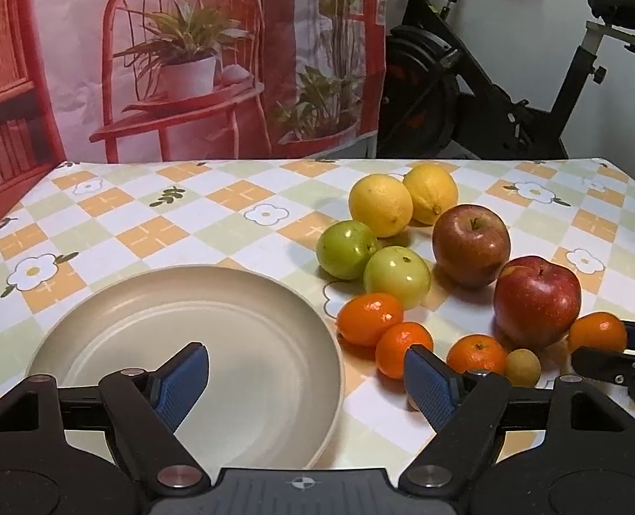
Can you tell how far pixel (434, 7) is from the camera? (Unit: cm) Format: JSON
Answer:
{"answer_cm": 121.6}
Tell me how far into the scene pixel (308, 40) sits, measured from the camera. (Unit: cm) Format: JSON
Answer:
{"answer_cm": 105.5}
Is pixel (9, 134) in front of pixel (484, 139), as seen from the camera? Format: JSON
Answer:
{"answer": true}
